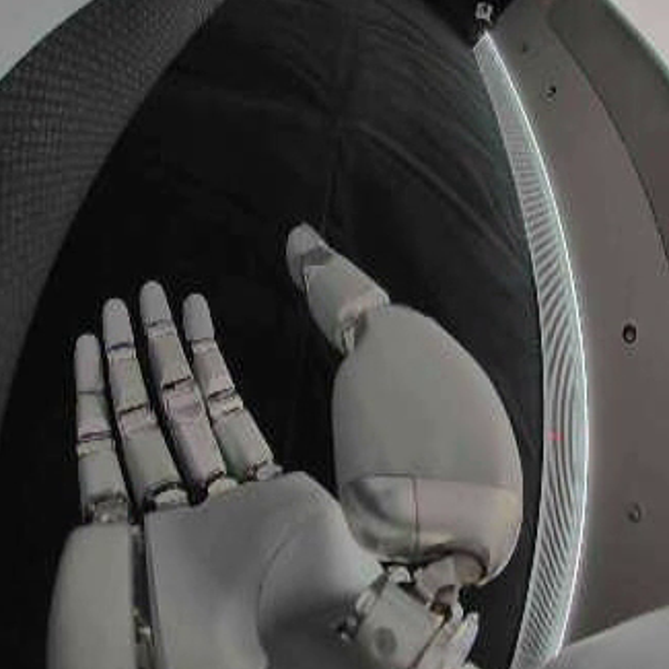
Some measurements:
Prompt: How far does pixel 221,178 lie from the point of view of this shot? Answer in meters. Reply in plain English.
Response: From where the picture was taken, pixel 221,178 is about 0.640 metres away.

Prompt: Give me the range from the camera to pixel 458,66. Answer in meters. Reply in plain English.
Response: Seen from the camera, pixel 458,66 lies at a depth of 1.497 metres.

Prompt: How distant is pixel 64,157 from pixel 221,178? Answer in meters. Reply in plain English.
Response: The direct distance between pixel 221,178 and pixel 64,157 works out to 0.556 metres.

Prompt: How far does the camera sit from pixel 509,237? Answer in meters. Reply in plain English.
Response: The range from the camera to pixel 509,237 is 1.308 metres.

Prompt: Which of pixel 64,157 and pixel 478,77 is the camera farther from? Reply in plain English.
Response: Of pixel 64,157 and pixel 478,77, the camera is farther from pixel 478,77.

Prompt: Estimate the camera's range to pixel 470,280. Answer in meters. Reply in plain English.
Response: The depth of pixel 470,280 is 1.056 metres.

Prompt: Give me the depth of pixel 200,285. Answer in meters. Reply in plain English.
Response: In camera coordinates, pixel 200,285 has a depth of 0.563 metres.

